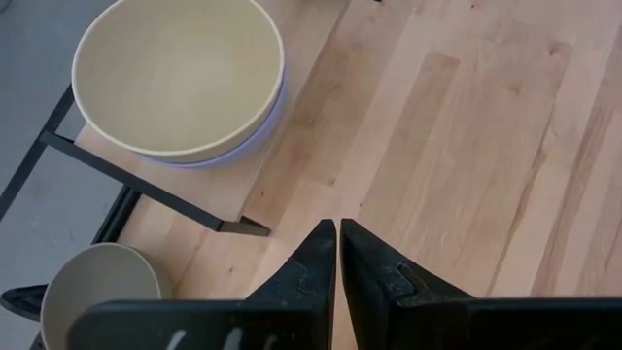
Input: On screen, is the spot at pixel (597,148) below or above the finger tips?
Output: above
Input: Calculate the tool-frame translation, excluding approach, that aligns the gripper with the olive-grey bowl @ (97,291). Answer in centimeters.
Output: 29.6 cm to the left, 22.5 cm down
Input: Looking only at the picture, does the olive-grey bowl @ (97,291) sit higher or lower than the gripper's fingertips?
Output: lower
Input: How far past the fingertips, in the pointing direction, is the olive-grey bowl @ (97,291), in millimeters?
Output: 238 mm
